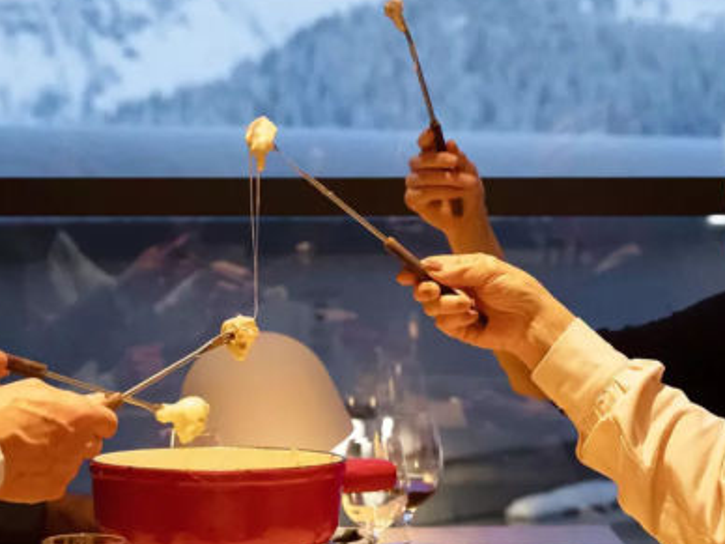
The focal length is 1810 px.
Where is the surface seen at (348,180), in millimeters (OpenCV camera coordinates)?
(-28, -180, 3564)

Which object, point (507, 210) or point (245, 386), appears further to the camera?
point (507, 210)

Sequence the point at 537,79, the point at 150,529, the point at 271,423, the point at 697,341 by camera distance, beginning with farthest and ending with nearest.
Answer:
the point at 537,79, the point at 697,341, the point at 271,423, the point at 150,529

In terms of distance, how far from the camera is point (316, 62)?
13.0 ft

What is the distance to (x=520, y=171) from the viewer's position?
4.01 m

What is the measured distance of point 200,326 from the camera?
3943mm

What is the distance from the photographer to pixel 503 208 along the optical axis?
3.53 meters

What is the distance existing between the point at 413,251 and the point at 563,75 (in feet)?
1.78

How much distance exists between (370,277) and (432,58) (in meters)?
0.50

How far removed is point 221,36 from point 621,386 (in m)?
1.97

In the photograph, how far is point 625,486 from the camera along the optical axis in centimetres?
221

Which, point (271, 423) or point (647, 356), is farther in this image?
point (647, 356)

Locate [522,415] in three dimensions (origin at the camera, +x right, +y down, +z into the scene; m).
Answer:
(0.36, 0.32, 4.05)

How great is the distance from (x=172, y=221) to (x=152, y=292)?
165 millimetres

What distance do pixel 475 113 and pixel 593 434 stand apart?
74.6 inches

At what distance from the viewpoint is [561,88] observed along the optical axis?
405 centimetres

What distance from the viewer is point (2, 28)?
153 inches

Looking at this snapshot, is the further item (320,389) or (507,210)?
(507,210)

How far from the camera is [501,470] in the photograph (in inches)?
160

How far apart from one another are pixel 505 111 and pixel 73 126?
0.95 metres

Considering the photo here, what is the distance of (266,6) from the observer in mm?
3938

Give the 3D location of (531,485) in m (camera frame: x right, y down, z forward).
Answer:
(0.38, 0.48, 4.06)

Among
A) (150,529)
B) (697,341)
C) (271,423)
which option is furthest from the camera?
(697,341)
